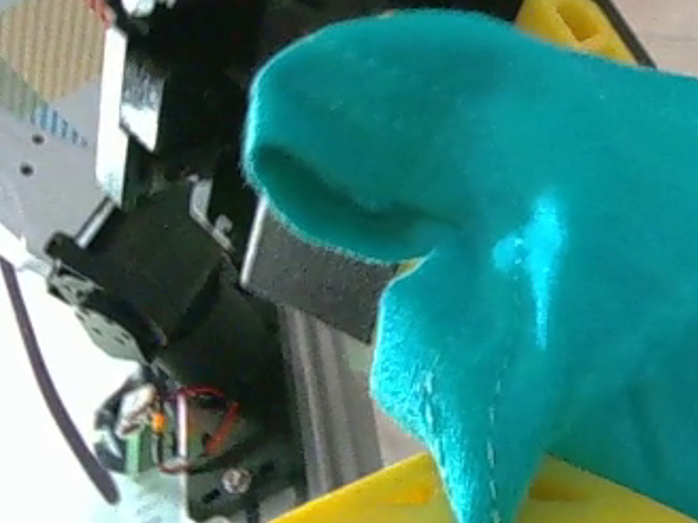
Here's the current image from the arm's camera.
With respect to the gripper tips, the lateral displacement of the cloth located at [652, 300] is 1.7 cm to the right.
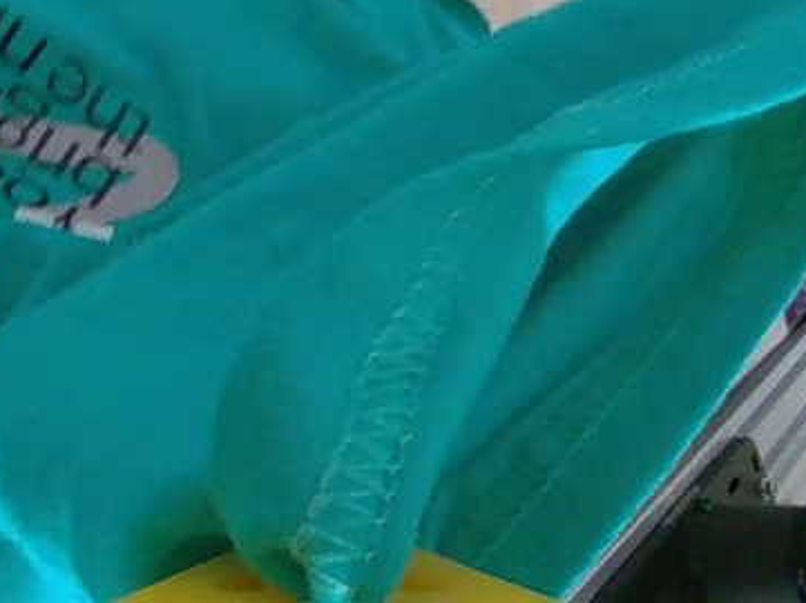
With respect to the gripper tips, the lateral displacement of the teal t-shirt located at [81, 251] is 6.3 cm to the left.
